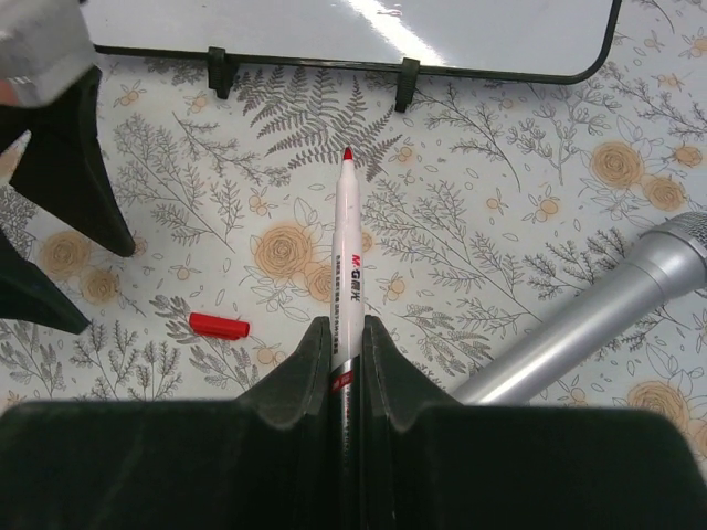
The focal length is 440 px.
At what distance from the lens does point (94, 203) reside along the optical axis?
0.25 m

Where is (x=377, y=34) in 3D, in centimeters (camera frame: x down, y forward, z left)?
(-17.6, 32.3, -1.7)

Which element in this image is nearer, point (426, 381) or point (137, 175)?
point (426, 381)

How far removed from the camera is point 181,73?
372mm

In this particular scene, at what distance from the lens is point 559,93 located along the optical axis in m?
0.35

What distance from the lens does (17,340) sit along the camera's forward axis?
0.32m

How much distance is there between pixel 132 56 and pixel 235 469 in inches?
17.50

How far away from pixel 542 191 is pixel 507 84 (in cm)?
9.8

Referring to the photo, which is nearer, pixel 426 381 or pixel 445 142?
pixel 426 381

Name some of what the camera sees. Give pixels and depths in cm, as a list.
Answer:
- silver microphone (598, 319): 27.1 cm
- white marker (349, 253): 13.3 cm

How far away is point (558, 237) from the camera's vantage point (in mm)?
320

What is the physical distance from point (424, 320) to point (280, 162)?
167mm

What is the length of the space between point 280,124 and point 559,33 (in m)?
0.22

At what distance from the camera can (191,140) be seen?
35.4 centimetres

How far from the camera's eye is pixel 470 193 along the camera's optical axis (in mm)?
332

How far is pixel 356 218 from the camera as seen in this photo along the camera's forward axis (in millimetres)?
139

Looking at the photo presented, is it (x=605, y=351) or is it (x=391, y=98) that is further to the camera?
(x=391, y=98)

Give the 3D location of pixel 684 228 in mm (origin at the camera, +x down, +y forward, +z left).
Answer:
(-27, 276, -212)
